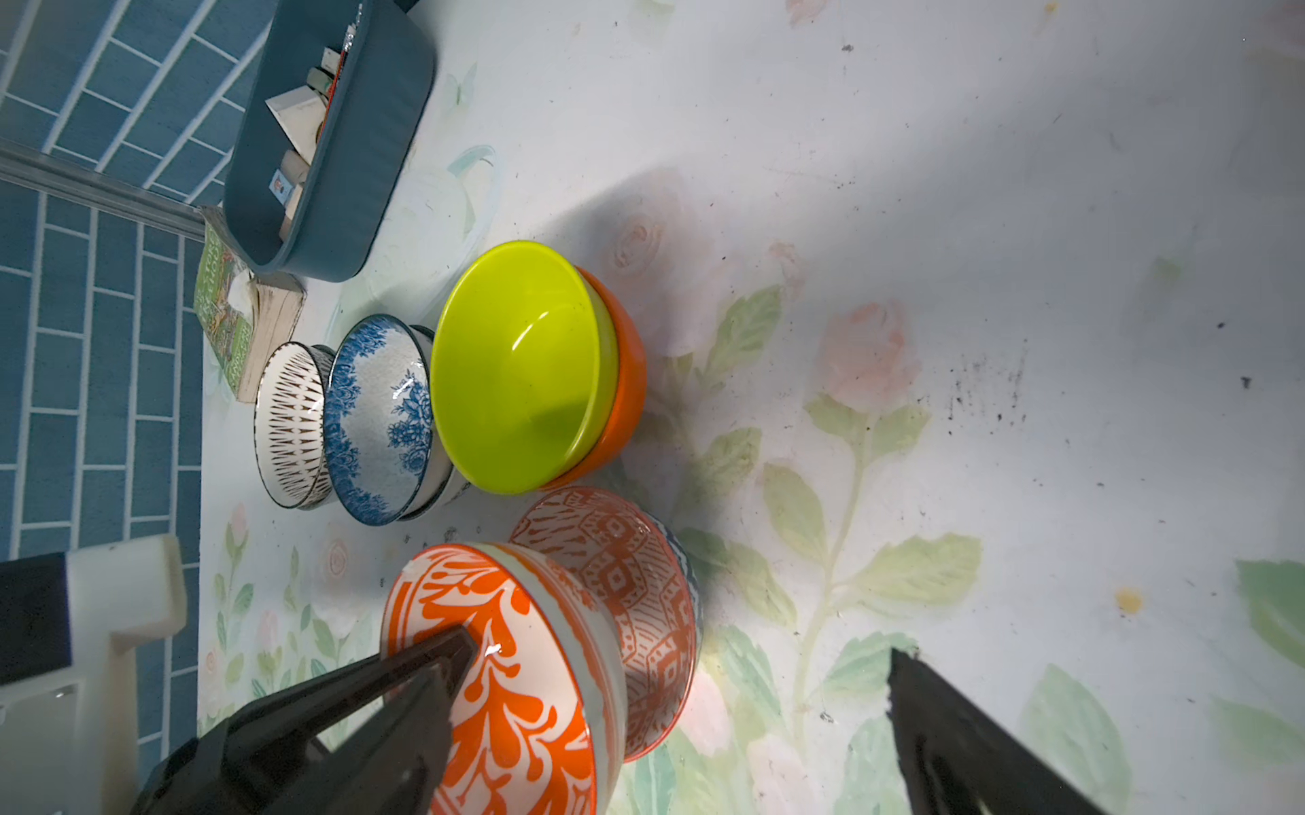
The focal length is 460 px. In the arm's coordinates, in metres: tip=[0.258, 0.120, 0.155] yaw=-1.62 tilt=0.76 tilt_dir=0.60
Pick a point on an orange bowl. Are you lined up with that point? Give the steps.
Orange bowl: pixel (632, 375)
Where the gripper would land, going straight down: (813, 566)
Offset right in the image ≈ -0.070 m
Offset up in the image ≈ 0.086 m
Image right, in the arm's axes = (cos(yaw), sin(yaw)) = (cos(-1.62), sin(-1.62)) = (-0.049, -0.999)
Image up, in the arm's axes = (-sin(yaw), cos(yaw)) = (0.999, -0.049)
Move = offset right * image right + offset up * image up = -0.070 * (-0.049, -0.999) + 0.086 * (0.999, -0.049) = (0.089, 0.066) m
Goal = tip + move = (0.258, 0.120) + (0.089, 0.066) = (0.347, 0.186) m
Length of the move = sqrt(0.089^2 + 0.066^2) = 0.111 m
Lined up (within 0.02 m)? 0.111 >= 0.02, so no
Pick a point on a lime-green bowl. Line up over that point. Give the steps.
Lime-green bowl: pixel (523, 358)
Where the gripper would land, going straight down: (813, 566)
Offset right in the image ≈ -0.144 m
Offset up in the image ≈ 0.102 m
Image right, in the arm's axes = (cos(yaw), sin(yaw)) = (cos(-1.62), sin(-1.62)) = (-0.049, -0.999)
Image up, in the arm's axes = (-sin(yaw), cos(yaw)) = (0.999, -0.049)
Move = offset right * image right + offset up * image up = -0.144 * (-0.049, -0.999) + 0.102 * (0.999, -0.049) = (0.109, 0.139) m
Goal = tip + move = (0.258, 0.120) + (0.109, 0.139) = (0.367, 0.259) m
Length of the move = sqrt(0.109^2 + 0.139^2) = 0.177 m
Lined up before moving (within 0.02 m)? 0.177 >= 0.02, so no
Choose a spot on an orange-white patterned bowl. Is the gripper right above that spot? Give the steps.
Orange-white patterned bowl: pixel (537, 754)
Where the gripper would land, going straight down: (813, 566)
Offset right in the image ≈ -0.082 m
Offset up in the image ≈ -0.057 m
Image right, in the arm's axes = (cos(yaw), sin(yaw)) = (cos(-1.62), sin(-1.62)) = (-0.049, -0.999)
Image up, in the arm's axes = (-sin(yaw), cos(yaw)) = (0.999, -0.049)
Move = offset right * image right + offset up * image up = -0.082 * (-0.049, -0.999) + (-0.057) * (0.999, -0.049) = (-0.053, 0.085) m
Goal = tip + move = (0.258, 0.120) + (-0.053, 0.085) = (0.205, 0.205) m
Length of the move = sqrt((-0.053)^2 + 0.085^2) = 0.100 m
Lined up (within 0.02 m)? 0.100 >= 0.02, so no
